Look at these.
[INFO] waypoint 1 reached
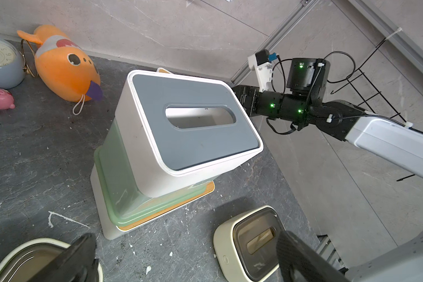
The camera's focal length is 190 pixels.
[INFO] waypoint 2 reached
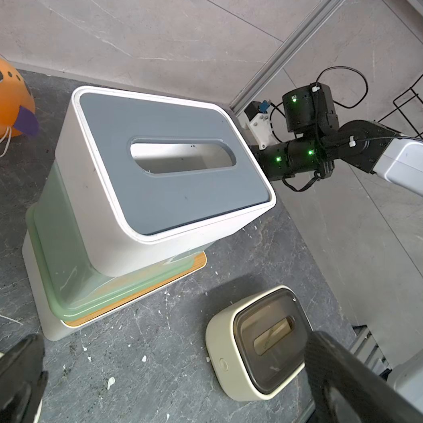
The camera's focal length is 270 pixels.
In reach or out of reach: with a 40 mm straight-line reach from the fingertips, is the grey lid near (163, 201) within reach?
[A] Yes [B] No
[B] No
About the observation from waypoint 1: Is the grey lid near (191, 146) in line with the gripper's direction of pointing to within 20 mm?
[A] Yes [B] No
[A] Yes
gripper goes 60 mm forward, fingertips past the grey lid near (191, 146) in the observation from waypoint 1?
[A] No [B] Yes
[A] No
